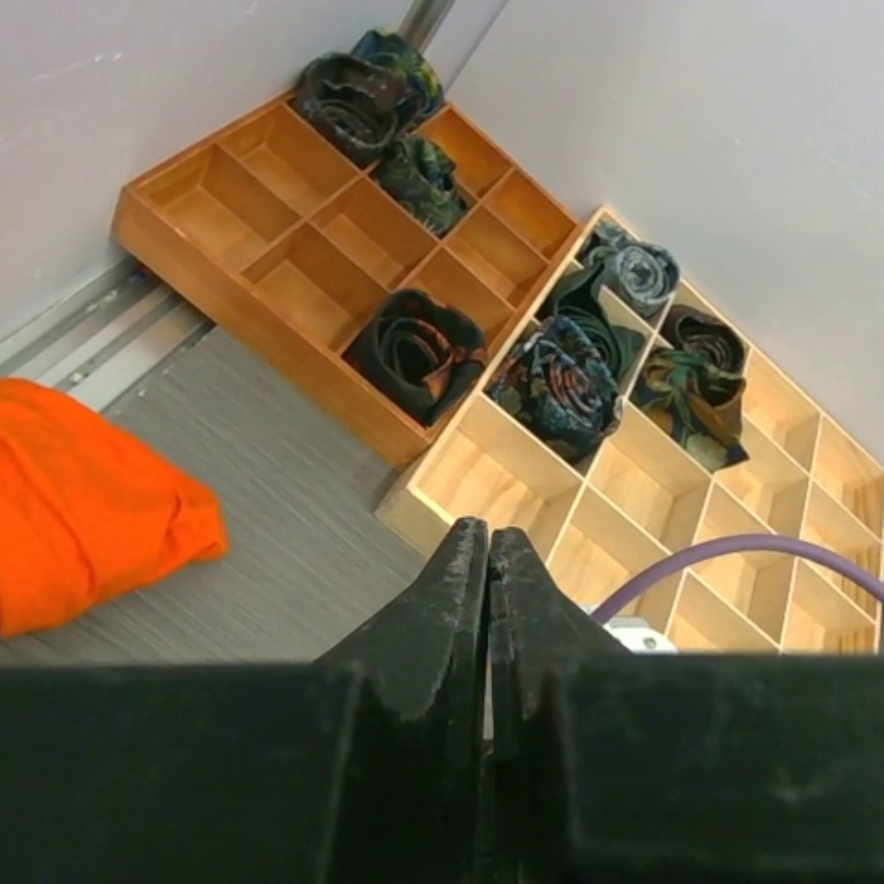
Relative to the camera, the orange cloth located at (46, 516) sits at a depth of 384 millimeters.
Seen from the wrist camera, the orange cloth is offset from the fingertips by 217 millimeters left.
